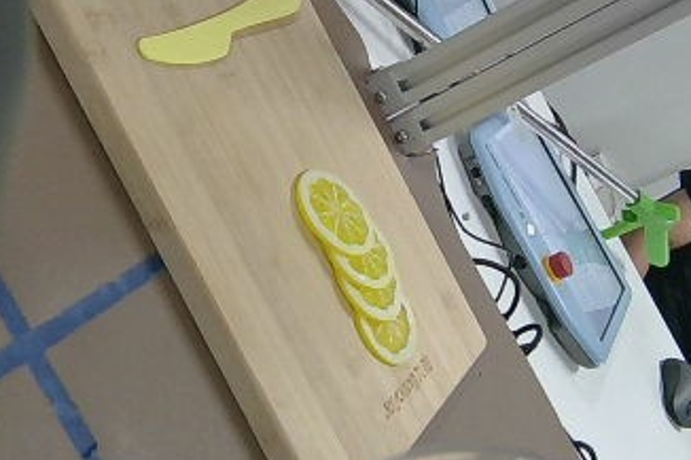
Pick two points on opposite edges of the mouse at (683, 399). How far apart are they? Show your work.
Actual size: about 8.9 cm
Opposite edges: (681, 360), (685, 428)
Apparent size = sqrt((685 - 681)^2 + (428 - 360)^2) = 68 px
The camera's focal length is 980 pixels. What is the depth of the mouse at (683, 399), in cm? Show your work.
Distance = focal length * actual size / apparent size = 980 * 8.9 / 68 = 128.3 cm
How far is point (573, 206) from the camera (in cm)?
120.6
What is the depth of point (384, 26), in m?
1.022
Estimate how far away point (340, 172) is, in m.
0.605
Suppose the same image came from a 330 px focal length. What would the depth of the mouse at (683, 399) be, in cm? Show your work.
Distance = focal length * actual size / apparent size = 330 * 8.9 / 68 = 43.2 cm
